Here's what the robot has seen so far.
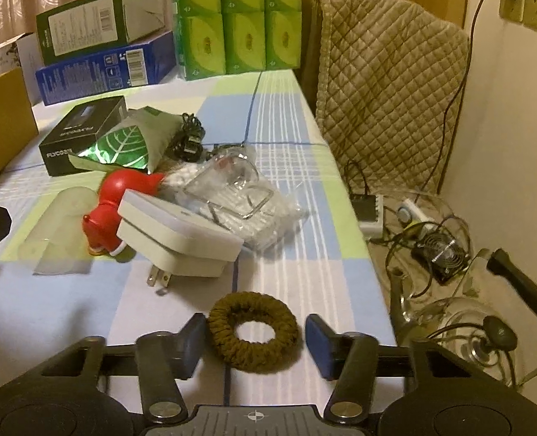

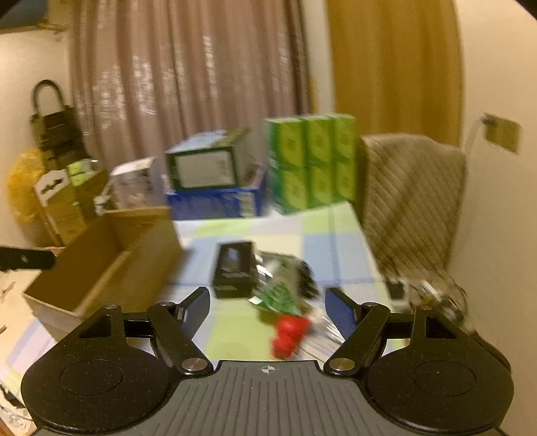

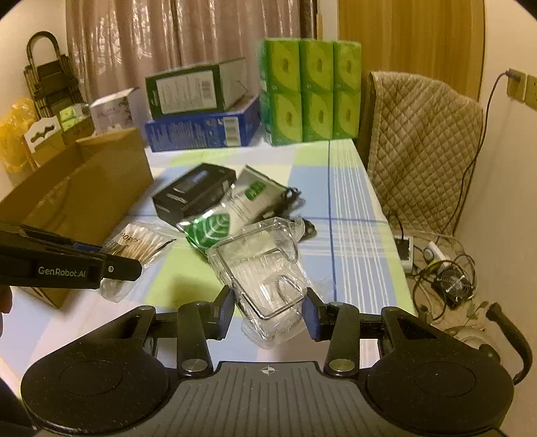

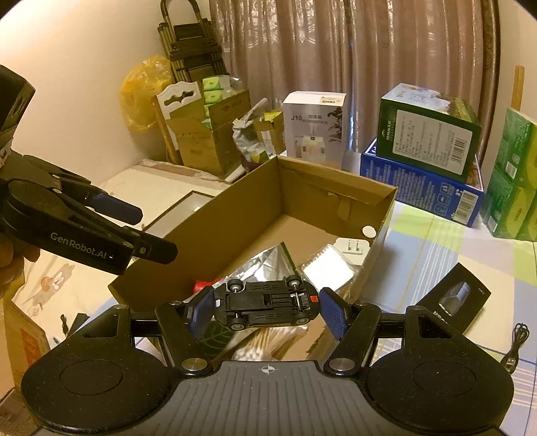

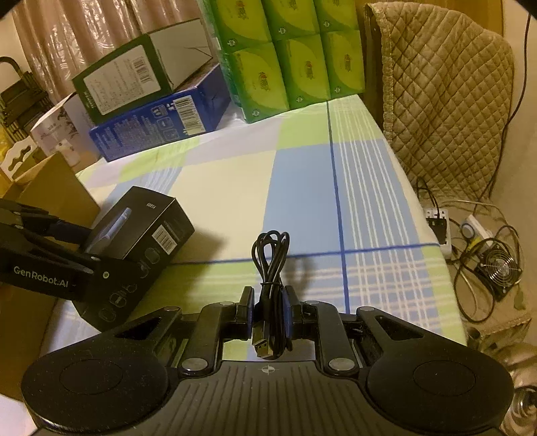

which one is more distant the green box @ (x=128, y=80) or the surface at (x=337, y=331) The green box @ (x=128, y=80)
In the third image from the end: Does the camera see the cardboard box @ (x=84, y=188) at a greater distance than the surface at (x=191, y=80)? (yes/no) No
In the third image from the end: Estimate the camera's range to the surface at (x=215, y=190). 384 millimeters
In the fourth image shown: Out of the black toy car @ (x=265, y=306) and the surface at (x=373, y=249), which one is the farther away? The surface at (x=373, y=249)
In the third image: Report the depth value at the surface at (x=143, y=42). 1159 millimeters
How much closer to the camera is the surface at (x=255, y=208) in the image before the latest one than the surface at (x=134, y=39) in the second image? 779 millimeters
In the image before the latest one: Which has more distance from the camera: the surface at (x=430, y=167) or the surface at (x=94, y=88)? The surface at (x=94, y=88)
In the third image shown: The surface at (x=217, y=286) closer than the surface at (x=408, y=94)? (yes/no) Yes
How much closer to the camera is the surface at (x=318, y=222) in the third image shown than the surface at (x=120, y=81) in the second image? 995 millimeters
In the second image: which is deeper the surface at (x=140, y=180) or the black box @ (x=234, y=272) The surface at (x=140, y=180)
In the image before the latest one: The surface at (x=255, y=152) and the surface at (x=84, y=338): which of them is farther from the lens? The surface at (x=255, y=152)
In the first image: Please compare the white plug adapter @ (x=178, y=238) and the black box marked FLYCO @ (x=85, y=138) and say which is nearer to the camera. The white plug adapter
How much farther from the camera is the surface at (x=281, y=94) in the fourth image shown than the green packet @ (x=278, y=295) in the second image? 1143 millimeters
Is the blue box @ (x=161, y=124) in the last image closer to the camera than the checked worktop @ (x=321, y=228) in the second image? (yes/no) Yes
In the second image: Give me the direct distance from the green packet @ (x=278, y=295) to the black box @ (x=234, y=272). 104 millimeters
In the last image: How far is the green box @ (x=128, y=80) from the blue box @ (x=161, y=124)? 109 millimeters
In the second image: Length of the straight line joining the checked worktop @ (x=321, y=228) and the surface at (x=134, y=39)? 1830 millimeters
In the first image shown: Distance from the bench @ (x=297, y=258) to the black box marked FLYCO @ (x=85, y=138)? 255 millimeters
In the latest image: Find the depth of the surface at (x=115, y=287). 158 millimeters
